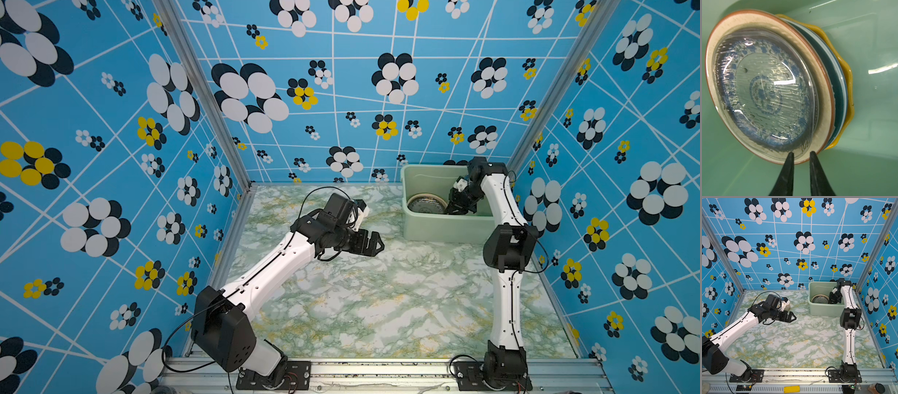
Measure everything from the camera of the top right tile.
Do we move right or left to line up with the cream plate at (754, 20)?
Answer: left
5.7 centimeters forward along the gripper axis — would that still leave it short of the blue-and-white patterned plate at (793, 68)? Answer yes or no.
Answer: no
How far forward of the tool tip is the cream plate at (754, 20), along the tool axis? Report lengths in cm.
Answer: 4.7
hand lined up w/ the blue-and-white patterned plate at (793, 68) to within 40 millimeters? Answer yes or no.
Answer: no
